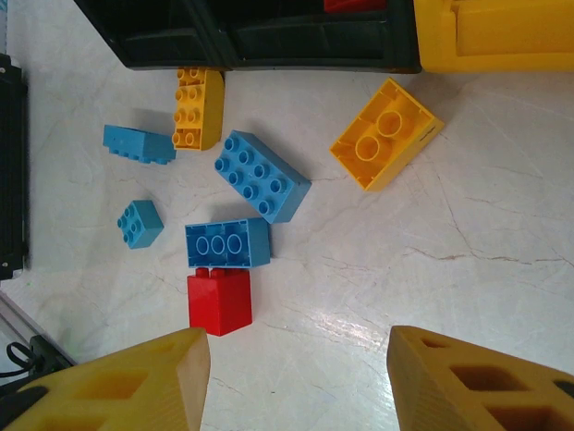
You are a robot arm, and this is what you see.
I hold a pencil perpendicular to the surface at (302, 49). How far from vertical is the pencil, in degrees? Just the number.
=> 48
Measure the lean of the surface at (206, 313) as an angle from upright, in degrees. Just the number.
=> 90
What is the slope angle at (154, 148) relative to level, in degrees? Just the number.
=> 89
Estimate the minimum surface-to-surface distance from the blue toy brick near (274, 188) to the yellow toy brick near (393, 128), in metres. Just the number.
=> 0.03
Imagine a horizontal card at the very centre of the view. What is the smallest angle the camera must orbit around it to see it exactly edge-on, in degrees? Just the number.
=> 53
